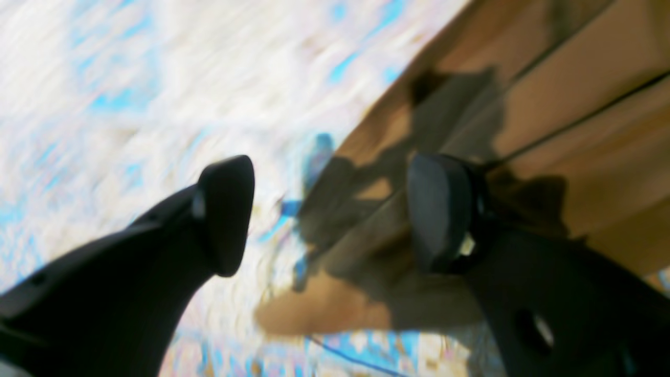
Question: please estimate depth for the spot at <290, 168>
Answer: 20 cm.

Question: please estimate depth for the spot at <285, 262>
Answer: 22 cm.

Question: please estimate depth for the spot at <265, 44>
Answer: 18 cm.

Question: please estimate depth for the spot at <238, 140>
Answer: 20 cm.

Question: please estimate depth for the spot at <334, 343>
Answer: 23 cm.

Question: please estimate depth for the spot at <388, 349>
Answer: 22 cm.

